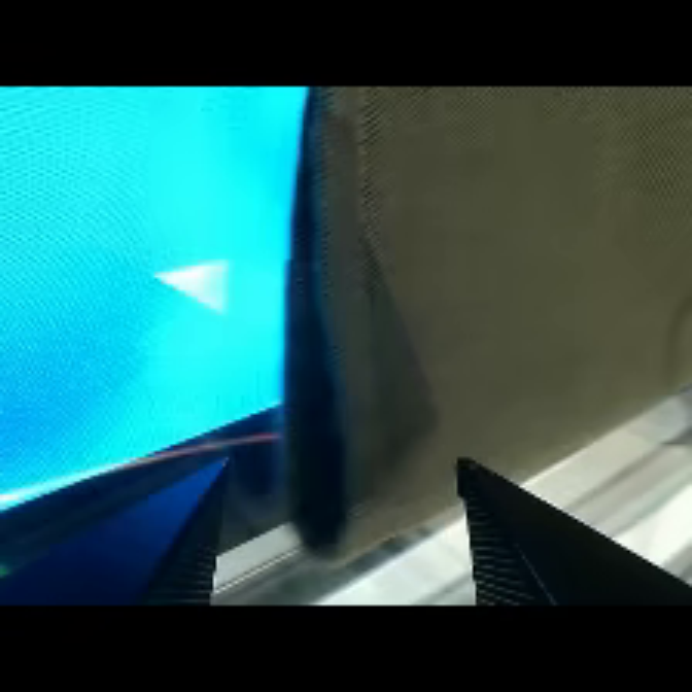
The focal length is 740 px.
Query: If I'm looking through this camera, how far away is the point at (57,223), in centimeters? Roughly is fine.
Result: About 13 centimeters from the camera.
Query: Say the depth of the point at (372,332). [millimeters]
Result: Maybe 175 millimeters.
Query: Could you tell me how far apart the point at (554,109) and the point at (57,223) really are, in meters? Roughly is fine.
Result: It's about 0.13 meters.
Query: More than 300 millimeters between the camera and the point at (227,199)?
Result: no
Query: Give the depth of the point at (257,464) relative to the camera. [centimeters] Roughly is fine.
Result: 18 centimeters, roughly.
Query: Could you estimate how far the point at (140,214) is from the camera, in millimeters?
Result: Depth: 141 millimeters.
